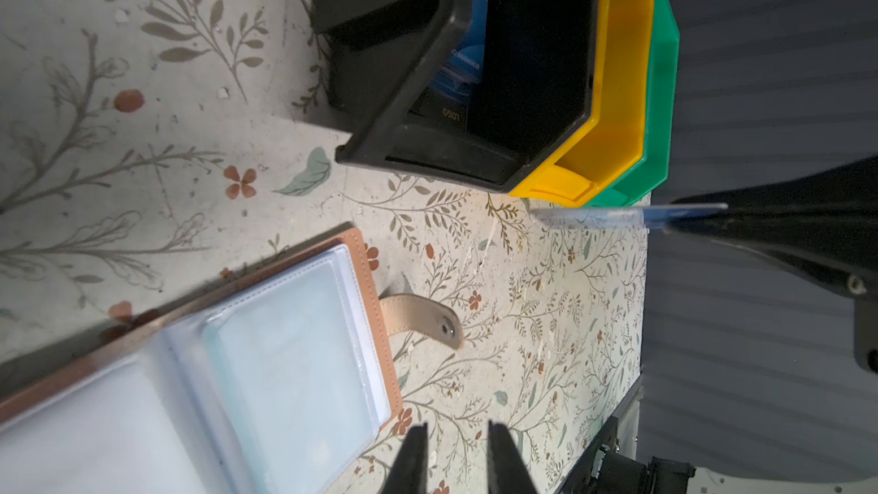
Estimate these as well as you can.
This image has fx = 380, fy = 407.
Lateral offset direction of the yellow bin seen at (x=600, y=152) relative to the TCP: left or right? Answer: right
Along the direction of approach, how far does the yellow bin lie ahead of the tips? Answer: 0.246 metres
